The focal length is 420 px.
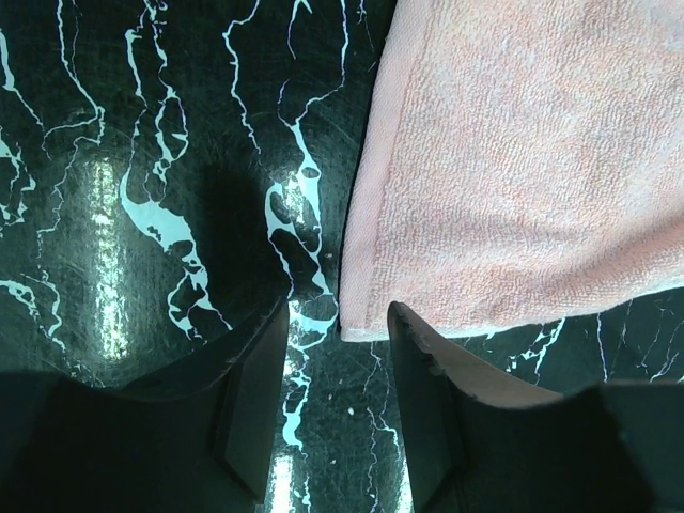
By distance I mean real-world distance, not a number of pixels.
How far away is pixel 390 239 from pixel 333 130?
5.5 centimetres

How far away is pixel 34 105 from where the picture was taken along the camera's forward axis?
142 millimetres

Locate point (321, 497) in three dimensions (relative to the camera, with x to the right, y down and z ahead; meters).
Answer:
(-0.012, 0.126, 0.220)

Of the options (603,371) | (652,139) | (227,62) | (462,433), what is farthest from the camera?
(603,371)

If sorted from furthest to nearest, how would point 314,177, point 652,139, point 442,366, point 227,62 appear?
point 652,139 > point 314,177 > point 227,62 > point 442,366

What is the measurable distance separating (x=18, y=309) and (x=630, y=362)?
0.334 meters

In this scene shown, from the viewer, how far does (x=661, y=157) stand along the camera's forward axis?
22.9 cm

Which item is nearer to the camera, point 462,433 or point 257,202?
point 462,433

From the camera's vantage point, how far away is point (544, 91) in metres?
0.196

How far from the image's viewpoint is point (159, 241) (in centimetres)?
16.5

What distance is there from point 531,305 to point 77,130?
0.219 meters

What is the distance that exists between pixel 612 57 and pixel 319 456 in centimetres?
24.7

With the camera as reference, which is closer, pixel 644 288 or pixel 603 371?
pixel 644 288

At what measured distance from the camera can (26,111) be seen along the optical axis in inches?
5.58

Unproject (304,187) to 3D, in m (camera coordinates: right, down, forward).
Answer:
(-0.017, -0.031, 0.177)

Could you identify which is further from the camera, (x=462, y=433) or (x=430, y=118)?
(x=430, y=118)

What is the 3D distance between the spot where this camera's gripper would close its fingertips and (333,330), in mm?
51

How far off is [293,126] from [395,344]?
0.096 metres

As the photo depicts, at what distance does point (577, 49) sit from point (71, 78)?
0.216 m

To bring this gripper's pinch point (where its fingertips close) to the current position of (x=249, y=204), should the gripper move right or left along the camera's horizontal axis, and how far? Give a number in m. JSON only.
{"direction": "left", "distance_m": 0.037}

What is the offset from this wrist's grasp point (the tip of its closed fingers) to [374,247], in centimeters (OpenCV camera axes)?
(1.6, -2.5, 4.2)

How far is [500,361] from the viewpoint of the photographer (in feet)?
0.773

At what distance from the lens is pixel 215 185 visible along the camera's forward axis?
0.166 metres

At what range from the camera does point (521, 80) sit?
191 millimetres

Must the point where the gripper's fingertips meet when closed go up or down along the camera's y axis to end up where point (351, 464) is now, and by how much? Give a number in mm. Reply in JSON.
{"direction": "down", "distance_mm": 90}

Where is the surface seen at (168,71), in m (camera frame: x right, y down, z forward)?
(-0.064, -0.070, 0.152)

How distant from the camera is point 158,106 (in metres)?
0.153
